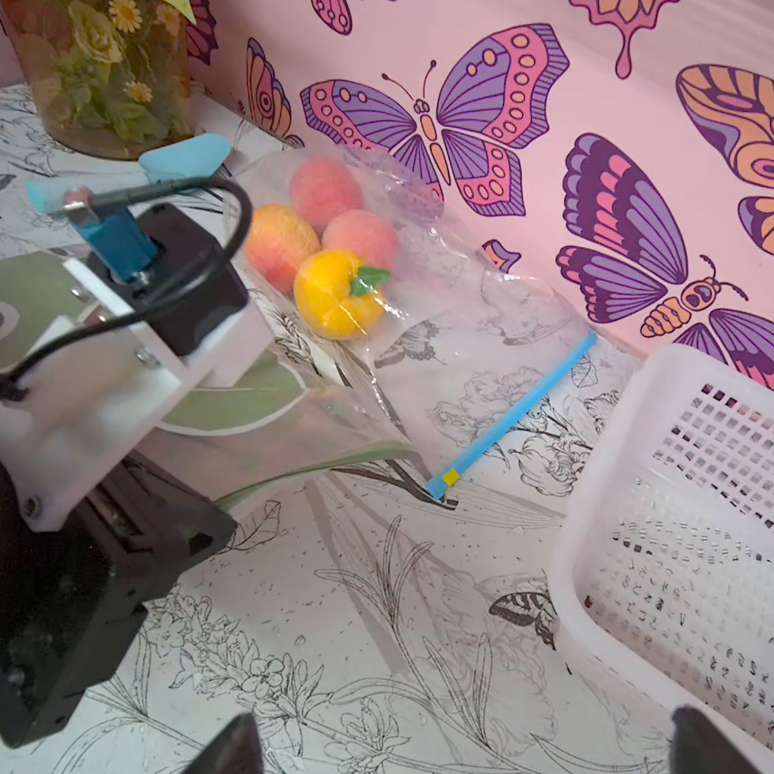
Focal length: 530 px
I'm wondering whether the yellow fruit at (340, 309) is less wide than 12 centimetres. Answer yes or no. Yes.
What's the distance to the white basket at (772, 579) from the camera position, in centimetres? 44.5 centimetres.
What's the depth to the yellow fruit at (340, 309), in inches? I'd estimate 17.1 inches.
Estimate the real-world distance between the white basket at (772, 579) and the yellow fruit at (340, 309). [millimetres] I get 415 millimetres.
